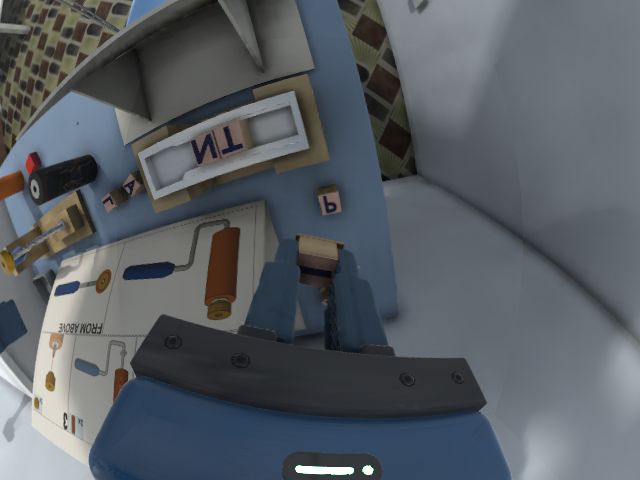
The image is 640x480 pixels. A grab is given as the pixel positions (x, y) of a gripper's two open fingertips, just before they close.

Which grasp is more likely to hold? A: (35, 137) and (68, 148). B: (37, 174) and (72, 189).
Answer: B

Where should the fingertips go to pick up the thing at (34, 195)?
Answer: [[48, 157], [59, 205]]

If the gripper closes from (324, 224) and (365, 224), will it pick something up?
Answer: No

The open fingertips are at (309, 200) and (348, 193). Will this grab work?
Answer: Yes

